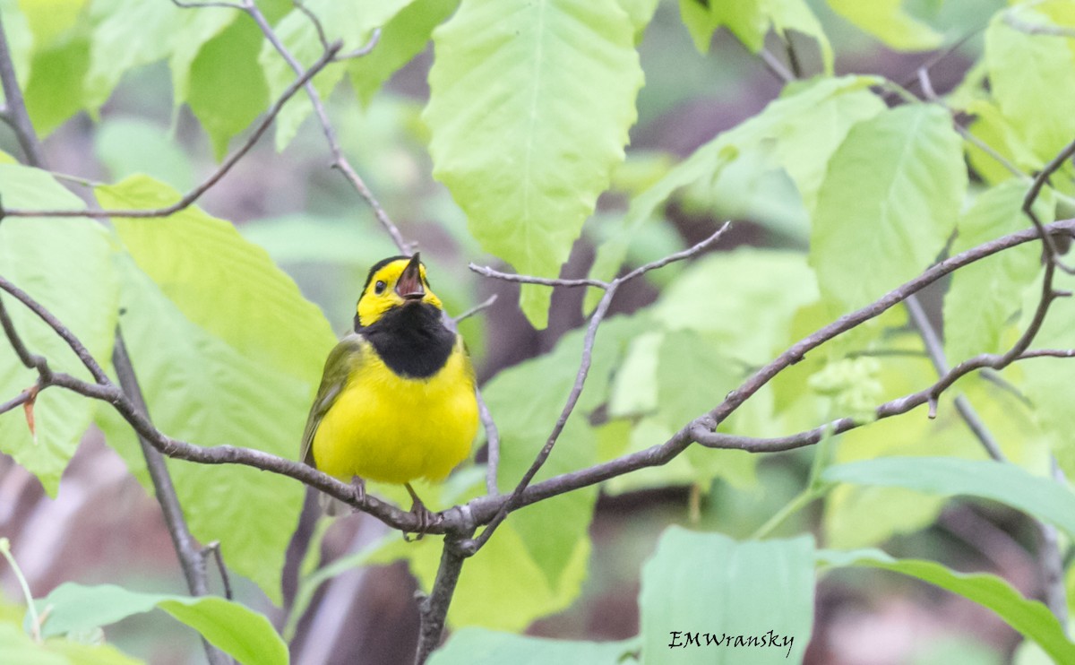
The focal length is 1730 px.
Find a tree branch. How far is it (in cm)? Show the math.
Position in the image: (440, 595)
Opposite edges: (418, 664), (464, 529)
Size in the image = sqrt((464 - 418)**2 + (664 - 529)**2) = 143 px
Actual size ~ 4.3 cm
Depth = focal length * actual size / size in the image = 1730 * 4.3 / 143 = 52.0 cm
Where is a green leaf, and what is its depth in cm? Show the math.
Position in the image: (219, 366)
Opposite edges: (165, 185), (278, 599)
Size in the image = sqrt((278 - 165)**2 + (599 - 185)**2) = 429 px
Actual size ~ 14.3 cm
Depth = focal length * actual size / size in the image = 1730 * 14.3 / 429 = 57.7 cm
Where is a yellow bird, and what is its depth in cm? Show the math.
Position in the image: (394, 390)
Opposite edges: (416, 252), (418, 531)
Size in the image = sqrt((418 - 416)**2 + (531 - 252)**2) = 279 px
Actual size ~ 11.1 cm
Depth = focal length * actual size / size in the image = 1730 * 11.1 / 279 = 68.8 cm
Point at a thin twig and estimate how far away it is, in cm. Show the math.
Position in the image: (582, 380)
Opposite edges: (469, 551), (725, 221)
Size in the image = sqrt((725 - 469)**2 + (551 - 221)**2) = 418 px
Actual size ~ 12.1 cm
Depth = focal length * actual size / size in the image = 1730 * 12.1 / 418 = 50.1 cm
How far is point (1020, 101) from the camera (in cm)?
54.4
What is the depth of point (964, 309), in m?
0.534
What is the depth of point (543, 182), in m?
0.494
